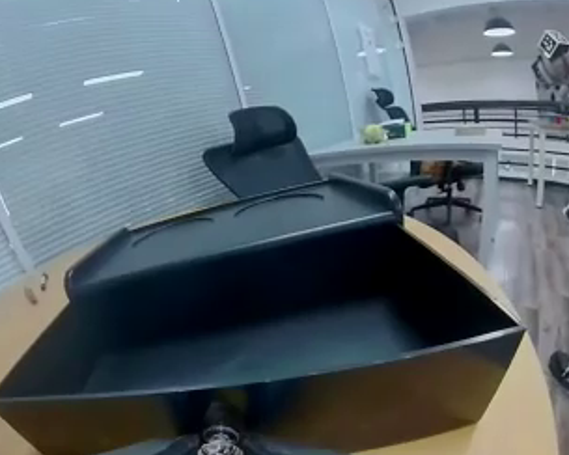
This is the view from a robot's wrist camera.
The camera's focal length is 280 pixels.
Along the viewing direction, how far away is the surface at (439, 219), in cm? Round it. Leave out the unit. 234
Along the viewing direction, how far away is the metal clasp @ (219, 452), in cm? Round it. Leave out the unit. 8
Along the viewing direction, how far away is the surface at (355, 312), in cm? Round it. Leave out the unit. 19
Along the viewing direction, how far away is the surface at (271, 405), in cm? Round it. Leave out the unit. 9
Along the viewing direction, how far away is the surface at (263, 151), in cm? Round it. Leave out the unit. 120
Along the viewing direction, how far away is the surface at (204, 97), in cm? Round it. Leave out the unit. 119
